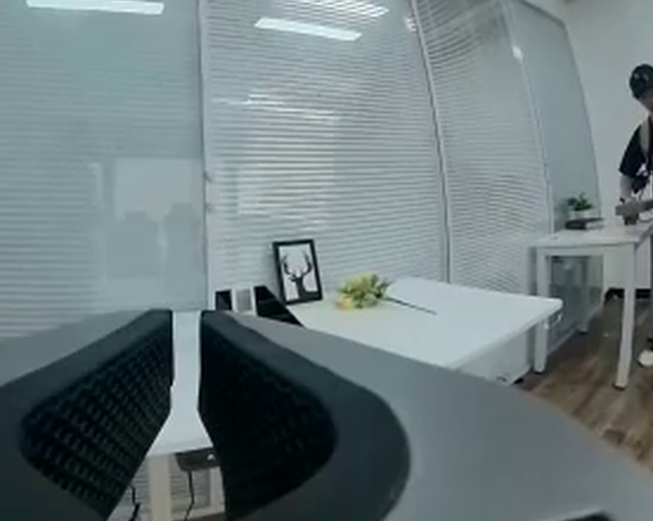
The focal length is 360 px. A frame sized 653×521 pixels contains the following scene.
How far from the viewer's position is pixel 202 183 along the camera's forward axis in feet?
3.455

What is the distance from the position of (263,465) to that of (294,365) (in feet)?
0.091

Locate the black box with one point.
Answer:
[270, 304]

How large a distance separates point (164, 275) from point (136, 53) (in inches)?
28.57

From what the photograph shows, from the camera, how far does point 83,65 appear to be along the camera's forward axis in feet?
2.569

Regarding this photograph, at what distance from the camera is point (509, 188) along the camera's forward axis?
2.055 m

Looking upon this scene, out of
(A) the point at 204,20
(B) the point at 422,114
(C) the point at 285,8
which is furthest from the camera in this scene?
(B) the point at 422,114

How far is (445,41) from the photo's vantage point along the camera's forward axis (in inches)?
68.06

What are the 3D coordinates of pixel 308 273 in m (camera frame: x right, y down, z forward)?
(-0.058, 0.044, 1.258)

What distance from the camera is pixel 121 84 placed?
86.2 centimetres

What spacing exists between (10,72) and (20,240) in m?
0.525

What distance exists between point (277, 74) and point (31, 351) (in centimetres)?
130.3

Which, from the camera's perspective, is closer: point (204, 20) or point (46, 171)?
point (46, 171)

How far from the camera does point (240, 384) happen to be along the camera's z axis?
9.5 centimetres

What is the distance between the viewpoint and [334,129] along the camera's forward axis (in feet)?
4.370

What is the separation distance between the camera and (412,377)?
0.087 meters

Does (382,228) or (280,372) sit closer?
(280,372)

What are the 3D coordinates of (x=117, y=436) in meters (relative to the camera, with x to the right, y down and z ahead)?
(-0.049, 0.050, 0.083)
